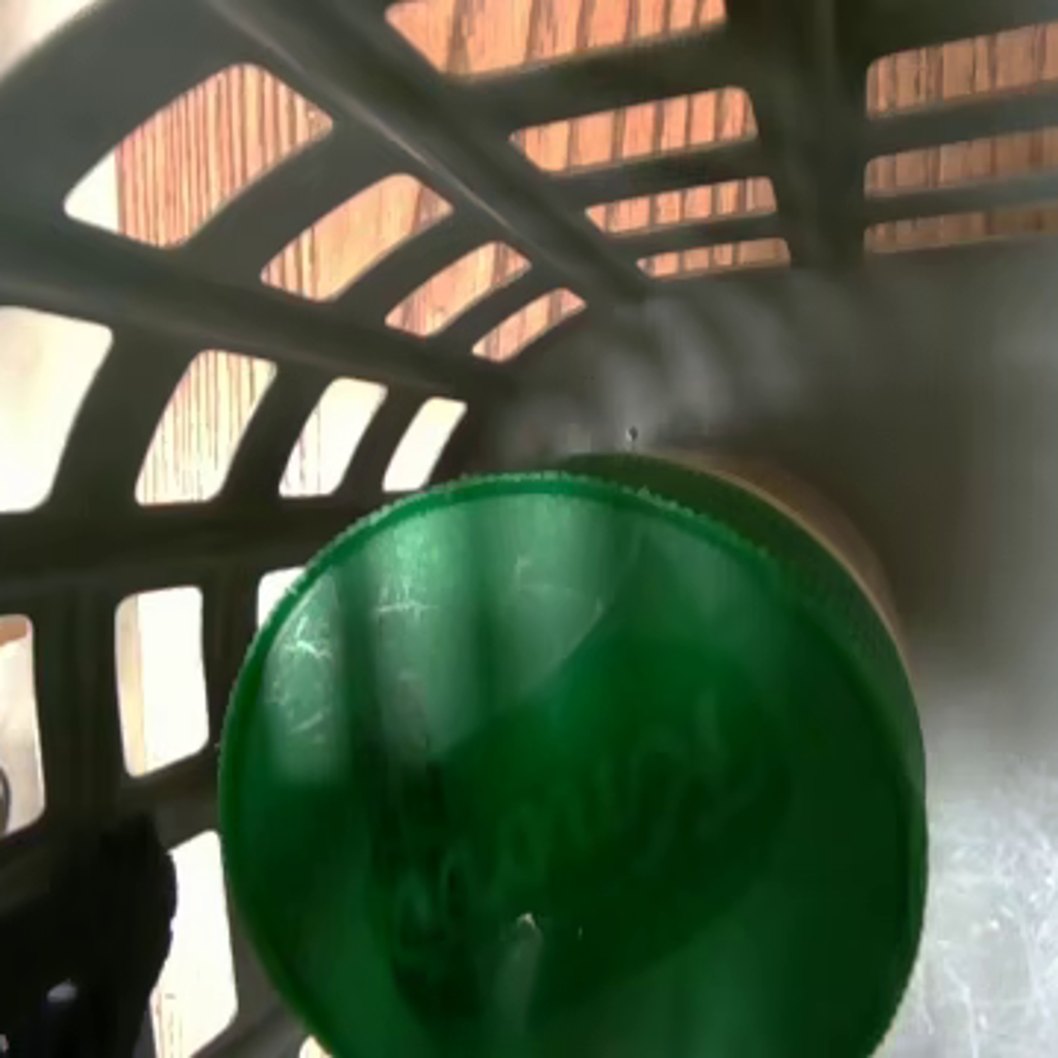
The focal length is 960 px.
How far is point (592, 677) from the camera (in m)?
0.084
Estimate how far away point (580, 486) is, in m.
0.083
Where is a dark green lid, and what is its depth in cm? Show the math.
Position in the image: (577, 833)
Endpoints: (224, 761), (918, 761)
Apparent size = 918 - 224 = 694 px
Actual size ≈ 6.4 cm
Distance from the camera = focal length × actual size / apparent size = 960 × 6.4 / 694 = 8.9 cm
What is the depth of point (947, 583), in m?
0.155
